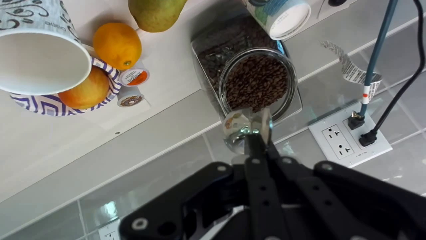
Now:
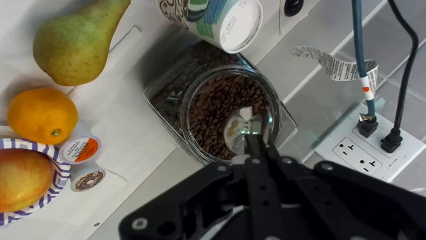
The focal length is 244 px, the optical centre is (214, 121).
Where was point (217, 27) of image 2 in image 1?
[272, 19]
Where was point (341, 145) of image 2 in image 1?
[330, 129]
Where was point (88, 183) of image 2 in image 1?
[129, 102]
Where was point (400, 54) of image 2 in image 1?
[409, 70]
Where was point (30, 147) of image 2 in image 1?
[102, 66]
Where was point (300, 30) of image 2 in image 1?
[336, 20]
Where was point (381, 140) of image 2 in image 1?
[361, 135]
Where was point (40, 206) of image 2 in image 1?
[91, 109]
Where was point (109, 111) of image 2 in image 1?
[159, 51]
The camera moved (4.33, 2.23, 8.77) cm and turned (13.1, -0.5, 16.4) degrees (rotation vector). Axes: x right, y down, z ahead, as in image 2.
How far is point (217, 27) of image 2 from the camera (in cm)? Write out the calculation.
Match in image 1: (272, 19)
Lens distortion: small
With the camera's turn undone = (272, 19) rotated by (-13.1, 0.5, -16.4) degrees = (249, 68)
Shift in y = 68 - 27 = 41 px
Pixels from centre = 68 - 121 = -53 px
Depth = (focal length × move down - pixels from centre × move ahead) / shift = (244 × 2.23 - (-53) × 8.77) / 41 = (544.12 - (-464.81)) / 41 = 1008.93 / 41 = 24.6 cm
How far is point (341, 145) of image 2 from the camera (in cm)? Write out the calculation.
Match in image 1: (330, 129)
Lens distortion: small
With the camera's turn undone = (330, 129) rotated by (-13.1, 0.5, -16.4) degrees = (340, 151)
Shift in y = 151 - 145 = 6 px, too small to triangulate
Depth ≈ 41.6 cm
